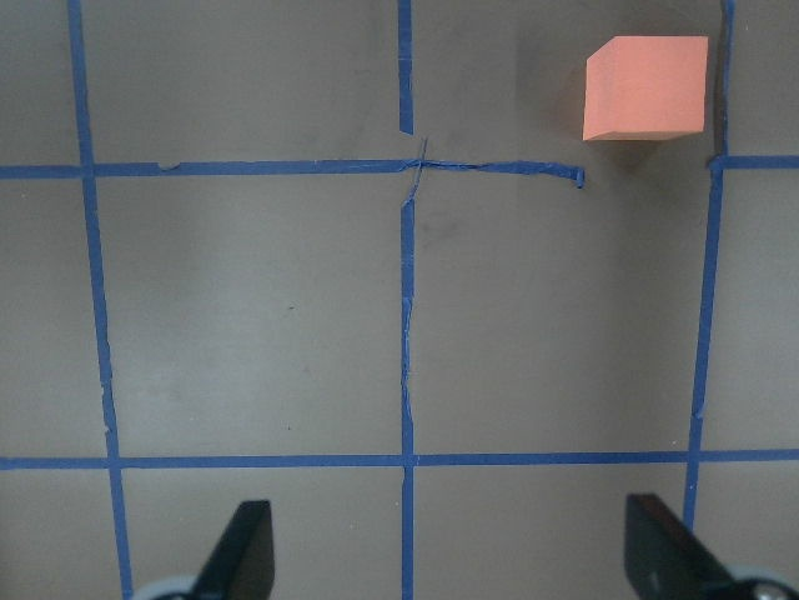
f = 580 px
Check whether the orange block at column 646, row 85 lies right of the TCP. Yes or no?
Yes.

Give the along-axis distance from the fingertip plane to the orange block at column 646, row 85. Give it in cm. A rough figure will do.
Around 23 cm.

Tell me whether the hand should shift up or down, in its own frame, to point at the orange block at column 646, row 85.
Up.

